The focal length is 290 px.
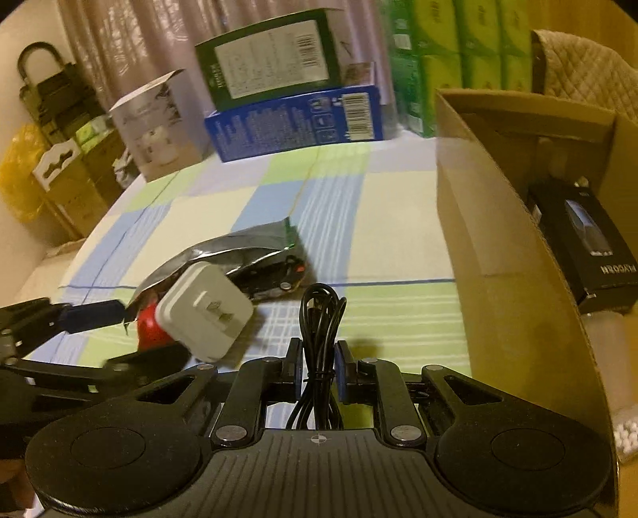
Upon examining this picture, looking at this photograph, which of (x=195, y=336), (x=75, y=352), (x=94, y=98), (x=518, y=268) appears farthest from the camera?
(x=94, y=98)

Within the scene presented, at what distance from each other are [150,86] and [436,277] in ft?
1.79

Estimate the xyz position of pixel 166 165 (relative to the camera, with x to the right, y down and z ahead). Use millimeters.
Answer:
(-295, -217, 503)

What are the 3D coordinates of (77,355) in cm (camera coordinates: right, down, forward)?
(-28.9, 9.5, 26.4)

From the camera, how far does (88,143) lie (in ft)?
3.34

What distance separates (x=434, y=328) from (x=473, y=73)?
39.0 centimetres

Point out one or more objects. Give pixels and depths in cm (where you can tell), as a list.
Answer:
- checked tablecloth [399, 315]: 22.2 cm
- black product box [586, 247]
- charger [203, 315]: 20.4 cm
- coiled black cable [321, 315]
- open cardboard box [499, 247]: 11.3 cm

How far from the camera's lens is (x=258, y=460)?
0.161ft

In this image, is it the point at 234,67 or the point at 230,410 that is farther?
the point at 234,67

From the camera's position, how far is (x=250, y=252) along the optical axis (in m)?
0.25

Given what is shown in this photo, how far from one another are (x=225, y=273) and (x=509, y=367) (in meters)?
0.22

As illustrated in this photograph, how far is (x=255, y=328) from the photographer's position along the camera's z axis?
0.24 metres

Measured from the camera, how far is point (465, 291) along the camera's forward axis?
0.631ft

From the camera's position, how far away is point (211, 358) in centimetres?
21.3

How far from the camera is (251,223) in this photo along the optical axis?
1.122 feet

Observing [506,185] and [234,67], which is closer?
[506,185]

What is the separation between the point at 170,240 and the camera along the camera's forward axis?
1.189 feet

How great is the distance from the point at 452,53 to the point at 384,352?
0.41 meters
